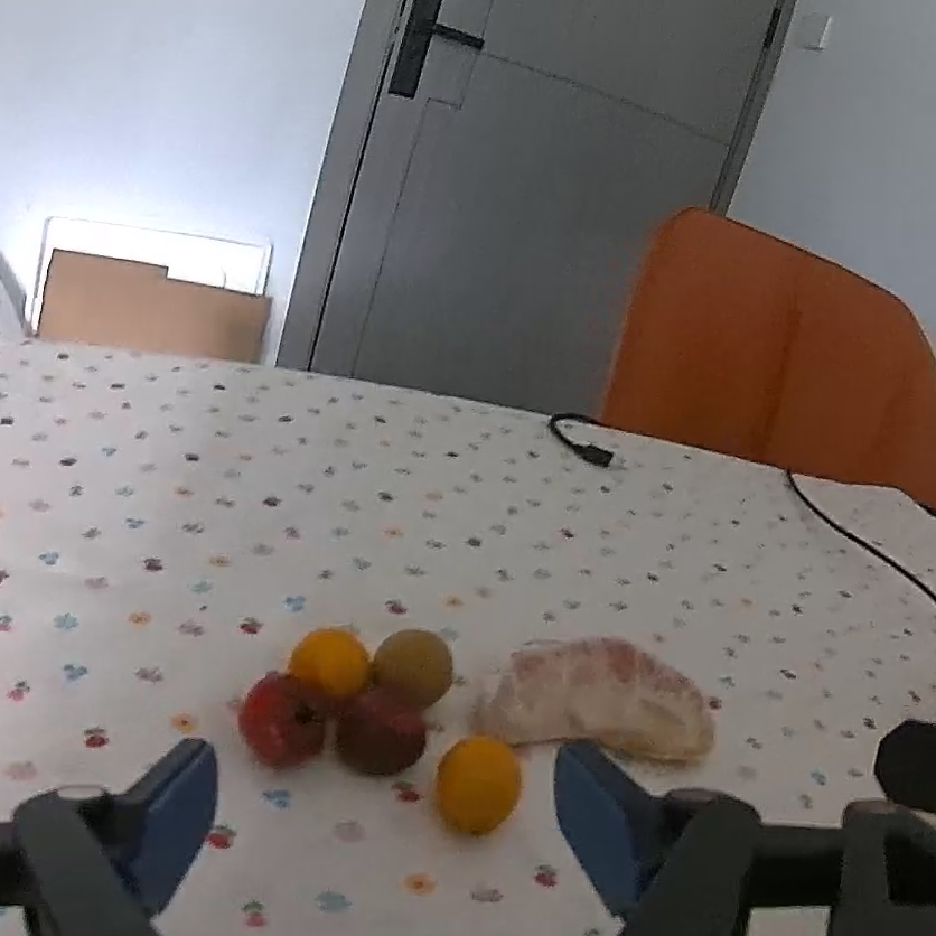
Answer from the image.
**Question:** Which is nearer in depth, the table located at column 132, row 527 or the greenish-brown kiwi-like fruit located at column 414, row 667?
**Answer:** greenish-brown kiwi-like fruit

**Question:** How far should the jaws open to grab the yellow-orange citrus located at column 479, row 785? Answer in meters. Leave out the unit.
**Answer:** 0.024

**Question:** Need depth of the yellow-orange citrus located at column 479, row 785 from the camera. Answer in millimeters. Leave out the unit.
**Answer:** 216

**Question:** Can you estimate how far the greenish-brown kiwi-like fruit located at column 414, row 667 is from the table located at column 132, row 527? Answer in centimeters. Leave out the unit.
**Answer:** 12.6

